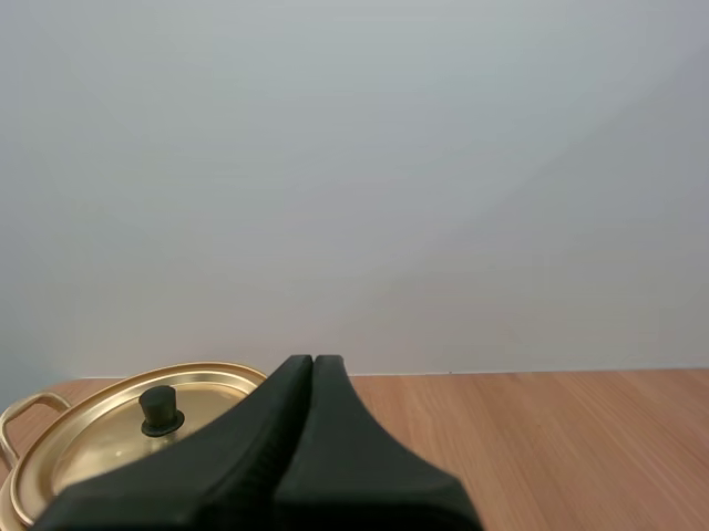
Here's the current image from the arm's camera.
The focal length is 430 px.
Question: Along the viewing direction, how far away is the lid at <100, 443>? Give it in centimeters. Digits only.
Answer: 29

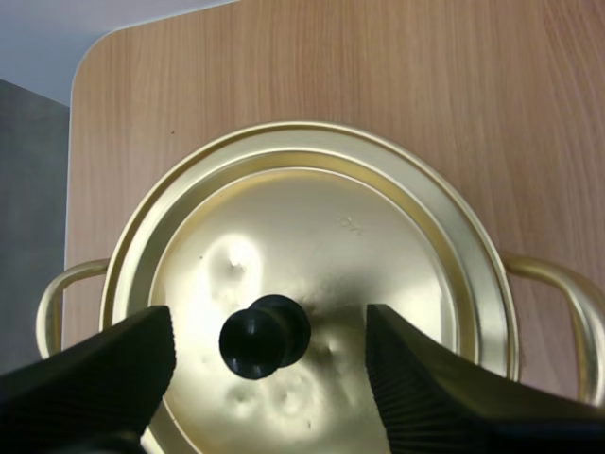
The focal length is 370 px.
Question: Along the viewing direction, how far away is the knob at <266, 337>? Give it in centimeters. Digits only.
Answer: 11

